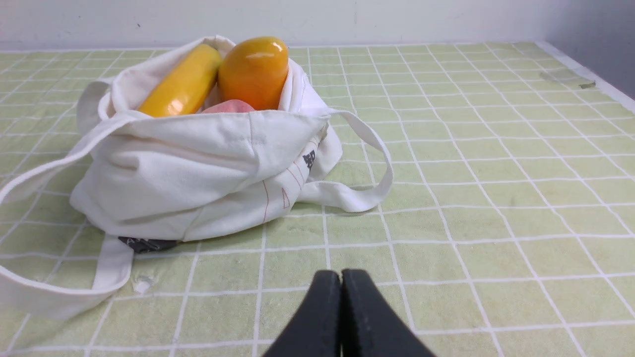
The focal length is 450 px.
How distant is the spot at pixel (544, 234) from the bag at (198, 169)? -> ~11 in
What's the distance to the bag at (198, 169) from the camera position? -> ~12 in
Measure how far the spot at pixel (581, 176) and the spot at pixel (130, 226) are from each other. -> ~16 in
At what distance from the camera does the spot at pixel (476, 21) appear? -> ~29 in
How much distance separates the camera from the spot at pixel (40, 136)? -> ~19 in
Depth reading at the spot at pixel (130, 226)? -> ~12 in
Which one is closer to the lens, the spot at pixel (544, 234) or the spot at pixel (255, 330), in this image? -> the spot at pixel (255, 330)
Are the camera and the spot at pixel (581, 176) separated by more than 7.2 in? Write 1 for yes and 0 for no. -> 1
